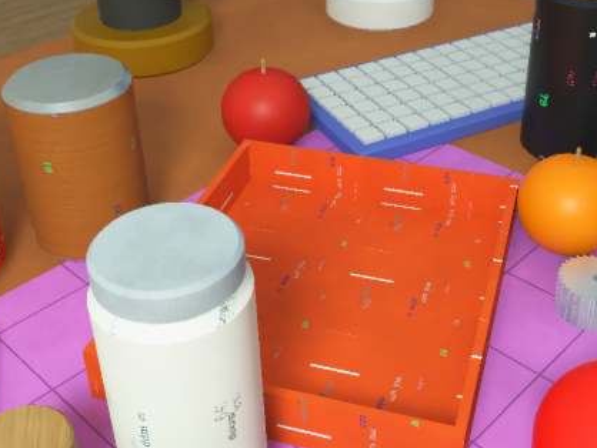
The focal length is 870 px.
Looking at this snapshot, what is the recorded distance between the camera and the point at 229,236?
323 mm

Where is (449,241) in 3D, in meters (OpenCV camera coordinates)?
(0.094, 0.011, 0.538)

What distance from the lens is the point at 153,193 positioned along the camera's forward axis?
600 mm

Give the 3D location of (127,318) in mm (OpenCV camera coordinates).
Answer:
(-59, 33, 307)

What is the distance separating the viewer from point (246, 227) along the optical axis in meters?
0.56

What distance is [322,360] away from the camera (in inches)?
18.12

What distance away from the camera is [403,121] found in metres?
0.64

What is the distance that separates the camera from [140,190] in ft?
1.76

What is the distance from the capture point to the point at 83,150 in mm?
491

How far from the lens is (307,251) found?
0.54 meters

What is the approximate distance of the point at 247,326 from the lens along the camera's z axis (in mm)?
329
